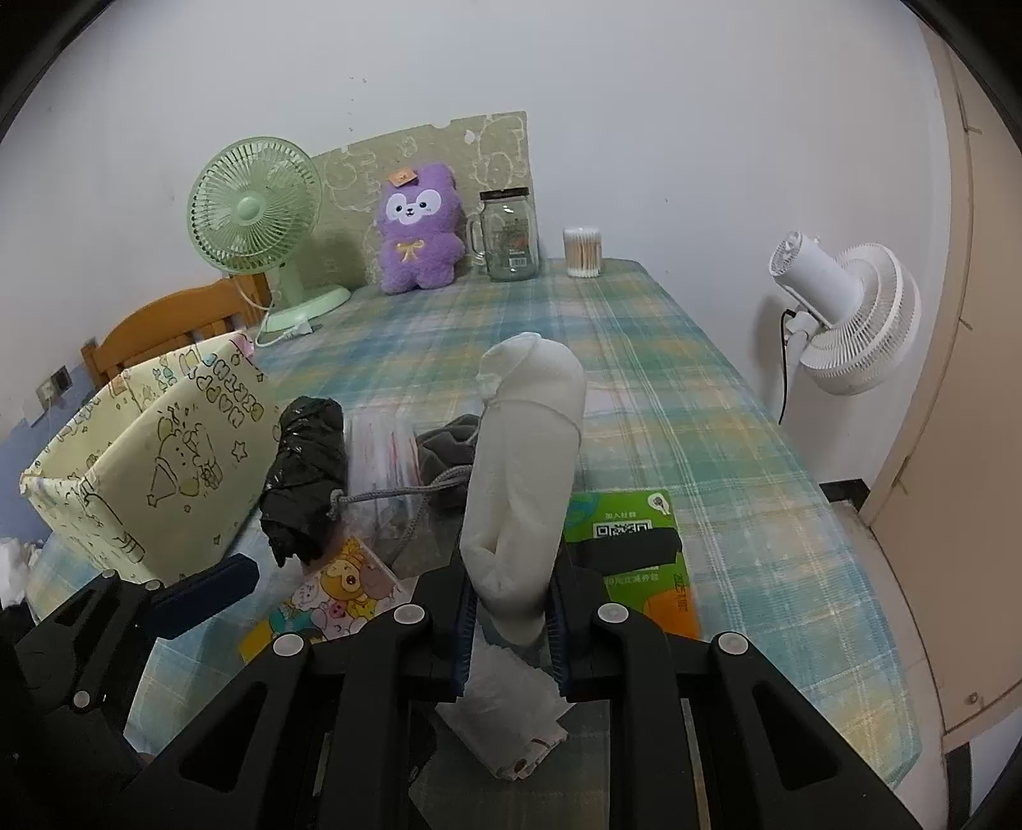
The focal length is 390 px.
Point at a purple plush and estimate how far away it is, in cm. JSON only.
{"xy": [416, 220], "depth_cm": 52.5}
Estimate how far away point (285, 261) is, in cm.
49.6
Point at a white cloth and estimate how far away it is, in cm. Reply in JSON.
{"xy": [530, 378], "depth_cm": 11.4}
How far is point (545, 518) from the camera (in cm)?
9.1
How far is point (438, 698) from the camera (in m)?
0.067
